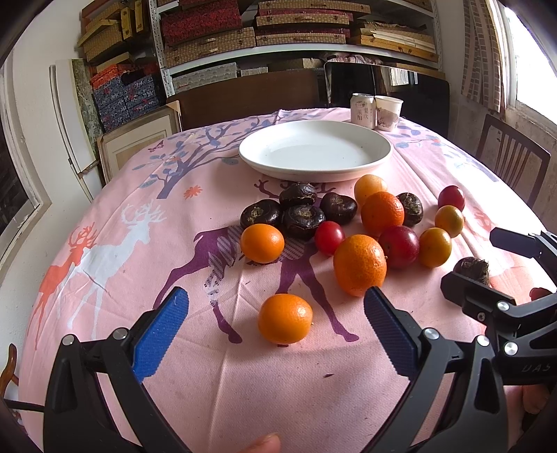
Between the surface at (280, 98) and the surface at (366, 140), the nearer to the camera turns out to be the surface at (366, 140).
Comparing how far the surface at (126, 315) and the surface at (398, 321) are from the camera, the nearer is the surface at (398, 321).
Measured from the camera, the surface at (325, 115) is 56.4 cm away.
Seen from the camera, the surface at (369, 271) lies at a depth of 13.5 cm.
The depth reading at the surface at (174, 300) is 9.5 cm.
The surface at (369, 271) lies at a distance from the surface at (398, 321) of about 6.4 cm.
